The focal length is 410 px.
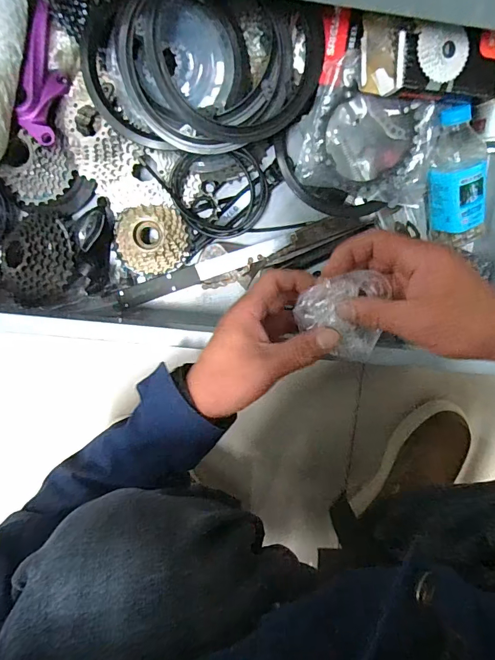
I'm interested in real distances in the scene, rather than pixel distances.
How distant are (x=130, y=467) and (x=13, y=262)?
0.309 metres

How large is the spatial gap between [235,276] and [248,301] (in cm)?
20.5

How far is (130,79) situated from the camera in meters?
0.428

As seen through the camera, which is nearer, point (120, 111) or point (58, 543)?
point (58, 543)

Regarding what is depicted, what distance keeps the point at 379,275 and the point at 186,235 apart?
0.287 meters

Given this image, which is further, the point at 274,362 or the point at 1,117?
the point at 1,117

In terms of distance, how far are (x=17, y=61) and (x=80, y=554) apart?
0.499 meters

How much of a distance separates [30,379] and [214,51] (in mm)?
720

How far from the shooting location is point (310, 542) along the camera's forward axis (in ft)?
2.107

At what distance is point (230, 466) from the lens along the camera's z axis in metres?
0.613

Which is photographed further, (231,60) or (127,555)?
(231,60)

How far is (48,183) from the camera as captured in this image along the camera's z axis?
511 mm

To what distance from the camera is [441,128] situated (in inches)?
18.86

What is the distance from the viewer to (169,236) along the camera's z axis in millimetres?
514

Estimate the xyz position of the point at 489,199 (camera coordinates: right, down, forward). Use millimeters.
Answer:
(325, -175, 544)

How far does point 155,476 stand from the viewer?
0.333 metres

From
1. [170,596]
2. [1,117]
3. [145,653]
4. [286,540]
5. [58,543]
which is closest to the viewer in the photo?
[145,653]

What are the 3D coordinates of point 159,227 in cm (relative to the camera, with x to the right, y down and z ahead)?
(-11.0, -12.7, 50.4)

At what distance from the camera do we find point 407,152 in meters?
0.494

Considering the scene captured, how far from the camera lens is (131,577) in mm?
193

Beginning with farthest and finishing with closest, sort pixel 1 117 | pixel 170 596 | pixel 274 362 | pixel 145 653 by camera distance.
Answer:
pixel 1 117 → pixel 274 362 → pixel 170 596 → pixel 145 653

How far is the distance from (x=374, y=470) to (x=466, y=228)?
0.383 metres

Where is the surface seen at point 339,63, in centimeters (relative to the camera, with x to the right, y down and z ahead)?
(10.3, -29.7, 45.2)
